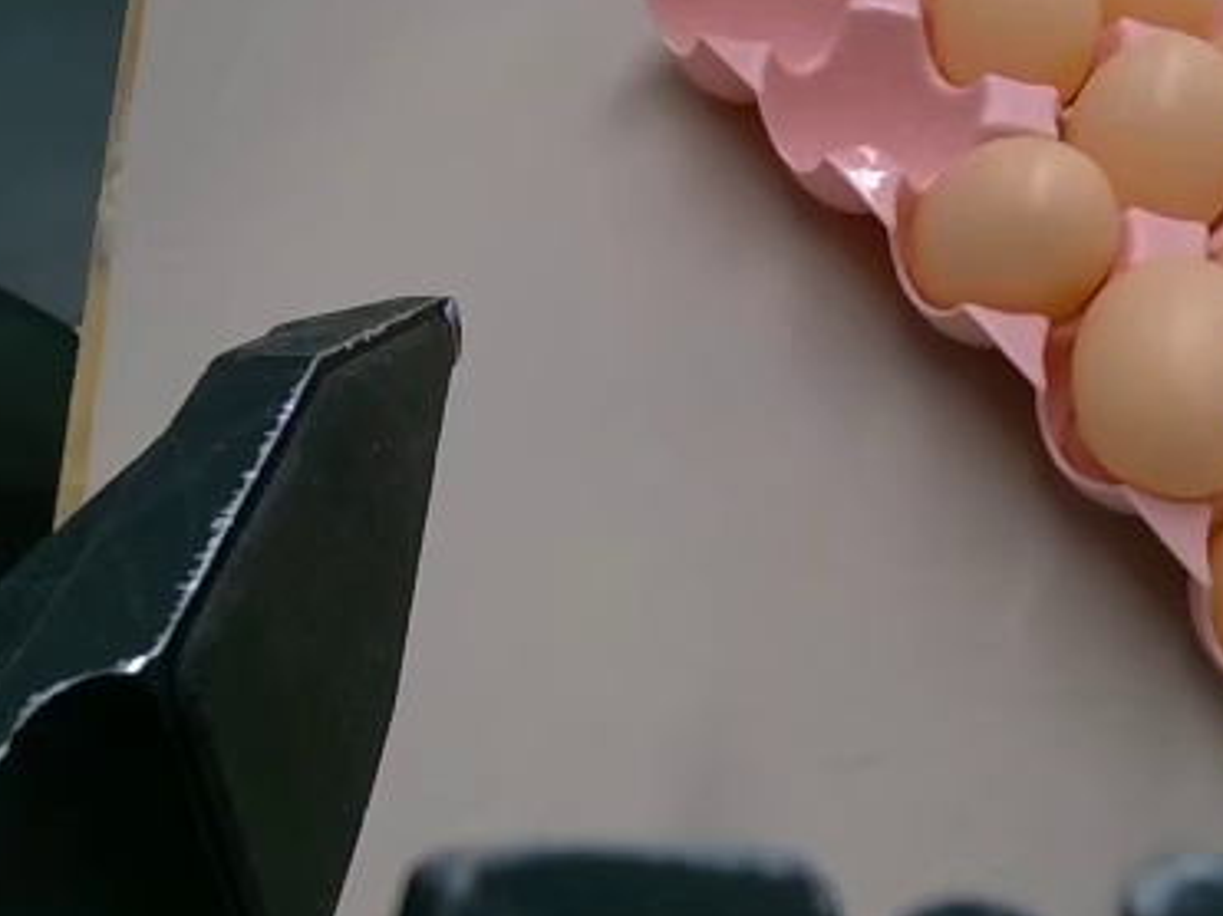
How far is the pink moulded egg carton near (862,116) to the smooth orange-tan egg near (1013,232)?
[A] 0.124 m [B] 0.064 m
[B]
Looking at this photo, what's the depth of the pink moulded egg carton?
[A] 0.076 m [B] 0.306 m [C] 0.153 m [D] 0.612 m
[B]
Could you tell me the width of the smooth orange-tan egg near (1013,232)?
[A] 0.042 m [B] 0.087 m [C] 0.372 m [D] 0.180 m
[A]
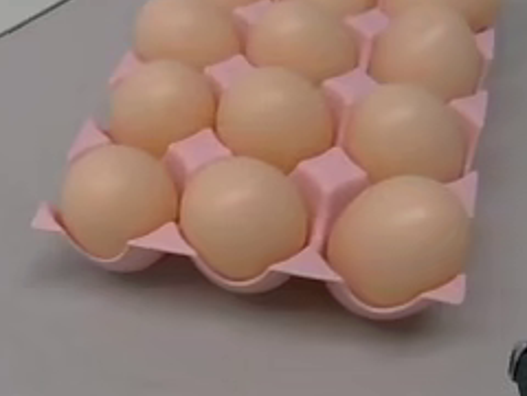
How far is the pink moulded egg carton near (328,179) to the smooth orange-tan egg near (117,190)?
[A] 0.144 m [B] 0.068 m [C] 0.303 m
[B]
Looking at this photo, what's the depth of the smooth orange-tan egg near (117,190)?
[A] 0.272 m [B] 0.149 m
[A]
